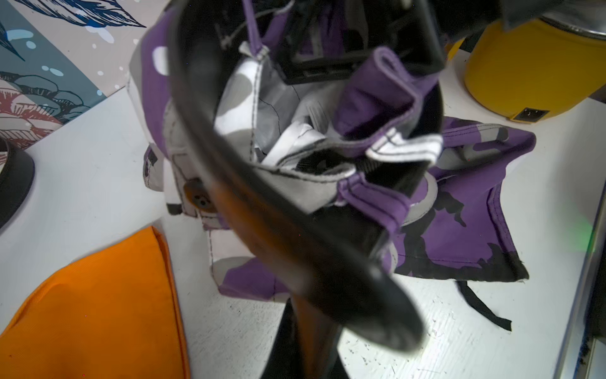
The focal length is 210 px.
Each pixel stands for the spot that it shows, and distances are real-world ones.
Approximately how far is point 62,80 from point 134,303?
1.349ft

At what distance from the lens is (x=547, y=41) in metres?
0.247

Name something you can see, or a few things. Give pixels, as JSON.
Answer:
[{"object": "black belt", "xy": [203, 108]}]

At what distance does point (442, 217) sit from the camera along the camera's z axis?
0.814ft

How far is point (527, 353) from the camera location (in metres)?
0.206

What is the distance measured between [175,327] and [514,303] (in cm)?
35.9

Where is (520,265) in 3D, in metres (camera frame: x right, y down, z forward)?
(0.239, 0.081, 0.231)

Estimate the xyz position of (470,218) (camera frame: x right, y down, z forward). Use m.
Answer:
(0.202, 0.037, 0.254)

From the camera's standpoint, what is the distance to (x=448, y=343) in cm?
21.2

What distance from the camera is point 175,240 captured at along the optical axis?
0.274 m

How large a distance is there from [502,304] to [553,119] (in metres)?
0.294

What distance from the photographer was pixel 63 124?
1.340 ft

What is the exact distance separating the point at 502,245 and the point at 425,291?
0.104 metres

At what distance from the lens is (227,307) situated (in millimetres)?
236

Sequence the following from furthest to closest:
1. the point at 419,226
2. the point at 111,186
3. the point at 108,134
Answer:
the point at 108,134, the point at 111,186, the point at 419,226

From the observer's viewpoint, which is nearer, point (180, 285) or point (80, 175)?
point (180, 285)

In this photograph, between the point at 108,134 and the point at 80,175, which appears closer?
the point at 80,175

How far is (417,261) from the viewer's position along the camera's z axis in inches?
9.37
